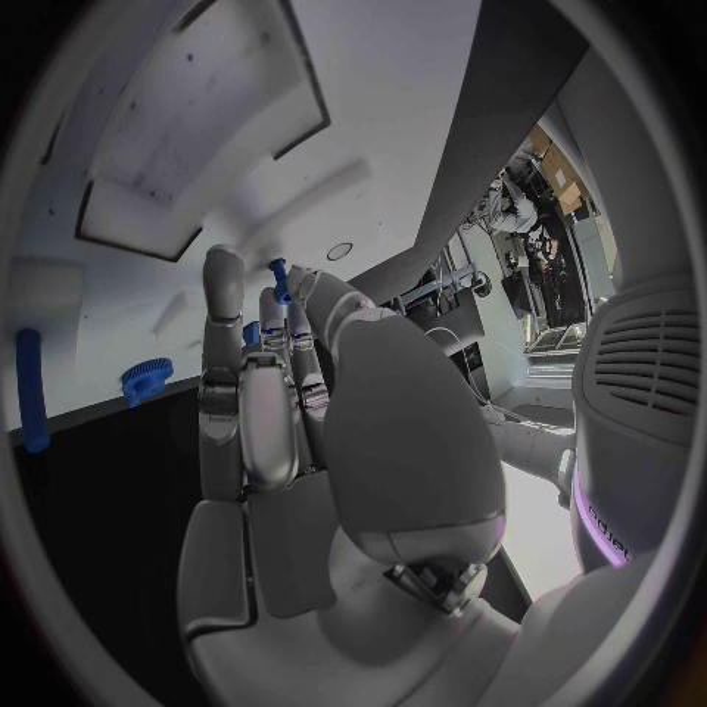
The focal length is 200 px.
Q: Tell which is farther away: the spot at x=507, y=211 or the spot at x=358, y=262.
A: My answer is the spot at x=507, y=211.
Q: Work out how far the spot at x=486, y=349 is from the spot at x=358, y=262.
A: About 3.362 m, straight-line.
Q: Need depth of the spot at x=486, y=349 from the camera.
A: Its depth is about 2.730 m.
Q: Is it more than 0.034 m from the camera to the spot at x=314, y=153? True or false?
A: True.
Q: Could you figure out which of the spot at x=357, y=268 and the spot at x=520, y=324 is farther away?
A: It would be the spot at x=520, y=324.
Q: camera to the spot at x=368, y=189 distance pls
A: Close to 0.097 m.
Q: Calculate the distance from the spot at x=314, y=153 to the spot at x=507, y=211.
A: Straight line: 2.875 m.
Q: need distance the spot at x=520, y=324 to the spot at x=357, y=268
A: Looks like 3.684 m.
